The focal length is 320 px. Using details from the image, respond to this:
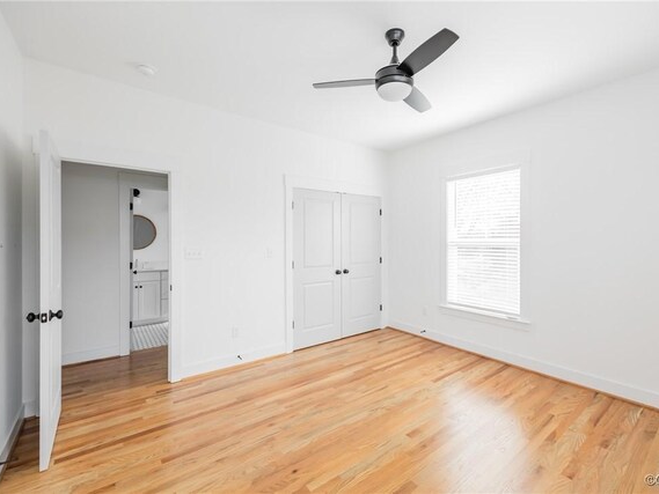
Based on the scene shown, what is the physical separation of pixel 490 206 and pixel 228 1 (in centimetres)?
317

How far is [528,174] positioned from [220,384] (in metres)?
3.72

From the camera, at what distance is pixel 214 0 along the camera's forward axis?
1.91 meters

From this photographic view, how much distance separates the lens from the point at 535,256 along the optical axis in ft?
10.5

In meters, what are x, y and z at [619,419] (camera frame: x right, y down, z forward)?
(2.18, 1.30, 2.30)

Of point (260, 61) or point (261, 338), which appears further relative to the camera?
point (261, 338)

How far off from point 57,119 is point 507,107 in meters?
4.07

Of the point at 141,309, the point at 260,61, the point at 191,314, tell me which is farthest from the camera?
the point at 141,309

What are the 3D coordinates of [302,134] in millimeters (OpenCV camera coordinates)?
(-322, -1405, 4043)

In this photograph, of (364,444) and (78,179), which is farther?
(78,179)

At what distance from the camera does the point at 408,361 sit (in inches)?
140

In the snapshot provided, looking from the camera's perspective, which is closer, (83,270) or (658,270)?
(658,270)

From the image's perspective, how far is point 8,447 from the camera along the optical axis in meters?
2.17

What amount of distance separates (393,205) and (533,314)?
7.89 feet

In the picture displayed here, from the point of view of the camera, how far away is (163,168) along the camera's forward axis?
312cm

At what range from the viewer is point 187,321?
10.7 ft

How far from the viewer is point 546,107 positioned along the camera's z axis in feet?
10.2

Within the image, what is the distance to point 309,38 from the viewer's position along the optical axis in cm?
223

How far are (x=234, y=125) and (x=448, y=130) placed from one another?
254 cm

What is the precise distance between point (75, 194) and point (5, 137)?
1.73m

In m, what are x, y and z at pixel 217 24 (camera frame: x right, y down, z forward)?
(-0.72, -1.44, 2.12)

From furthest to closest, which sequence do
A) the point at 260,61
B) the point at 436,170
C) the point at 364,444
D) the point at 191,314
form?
the point at 436,170
the point at 191,314
the point at 260,61
the point at 364,444

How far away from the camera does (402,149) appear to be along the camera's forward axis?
4705 mm
